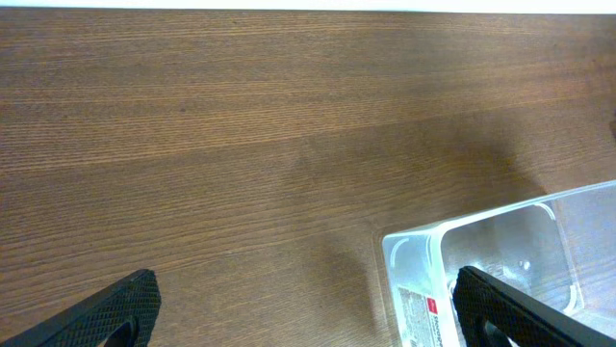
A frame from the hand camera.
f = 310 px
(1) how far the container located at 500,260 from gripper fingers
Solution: 39.2 centimeters
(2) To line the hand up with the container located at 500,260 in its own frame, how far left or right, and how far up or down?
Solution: right by 24.3 centimeters and down by 19.9 centimeters
